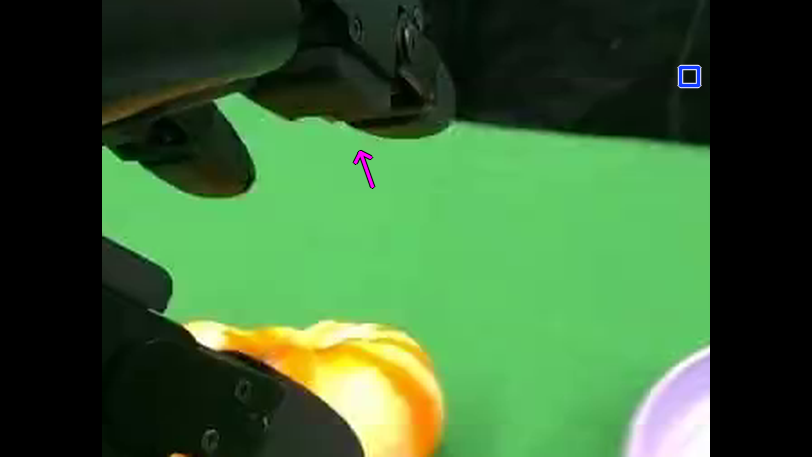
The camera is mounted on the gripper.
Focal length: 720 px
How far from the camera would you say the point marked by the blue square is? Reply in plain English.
78.3 cm.
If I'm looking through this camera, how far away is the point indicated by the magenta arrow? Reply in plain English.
It's 46.9 cm away.
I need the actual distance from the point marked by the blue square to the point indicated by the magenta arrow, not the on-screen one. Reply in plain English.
It's about 46.2 cm.
